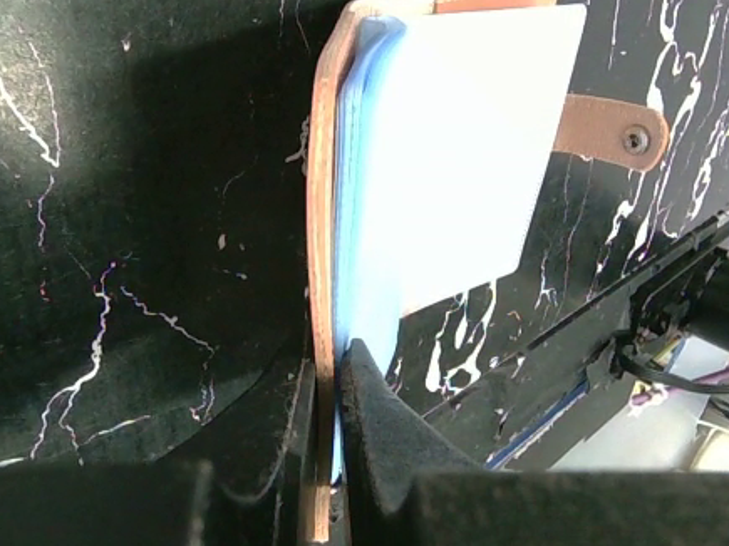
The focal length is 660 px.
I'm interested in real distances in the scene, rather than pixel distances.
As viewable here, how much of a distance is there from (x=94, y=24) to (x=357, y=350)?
0.078 meters

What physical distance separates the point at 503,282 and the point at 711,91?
18.6 centimetres

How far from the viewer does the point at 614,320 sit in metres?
0.407

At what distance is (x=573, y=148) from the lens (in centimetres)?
23.4

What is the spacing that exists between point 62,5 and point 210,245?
6.3 centimetres

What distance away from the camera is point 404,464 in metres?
0.077

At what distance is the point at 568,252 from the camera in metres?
0.312

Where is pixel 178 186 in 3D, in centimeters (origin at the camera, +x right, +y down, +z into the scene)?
(-4.1, -1.9, 14.5)

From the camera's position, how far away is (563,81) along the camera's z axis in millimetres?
217

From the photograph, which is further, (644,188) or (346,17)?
(644,188)

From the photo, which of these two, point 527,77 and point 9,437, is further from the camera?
point 527,77

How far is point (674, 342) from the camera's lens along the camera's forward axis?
18.24 inches

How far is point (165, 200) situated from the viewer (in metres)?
0.143

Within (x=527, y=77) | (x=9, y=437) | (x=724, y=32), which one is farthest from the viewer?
(x=724, y=32)

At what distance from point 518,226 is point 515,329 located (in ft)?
0.255

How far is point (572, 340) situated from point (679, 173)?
0.115 meters

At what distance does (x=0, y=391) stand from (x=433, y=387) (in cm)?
17.3

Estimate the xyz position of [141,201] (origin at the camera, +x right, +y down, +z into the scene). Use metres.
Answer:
(-0.048, -0.015, 0.139)

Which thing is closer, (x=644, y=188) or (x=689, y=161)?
(x=644, y=188)

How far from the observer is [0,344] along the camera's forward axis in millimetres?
129

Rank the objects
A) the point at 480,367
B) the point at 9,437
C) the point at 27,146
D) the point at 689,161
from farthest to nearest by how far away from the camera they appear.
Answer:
the point at 689,161, the point at 480,367, the point at 9,437, the point at 27,146

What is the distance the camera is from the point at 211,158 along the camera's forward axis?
0.485ft

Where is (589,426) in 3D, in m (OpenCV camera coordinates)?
(0.151, 0.103, 0.451)
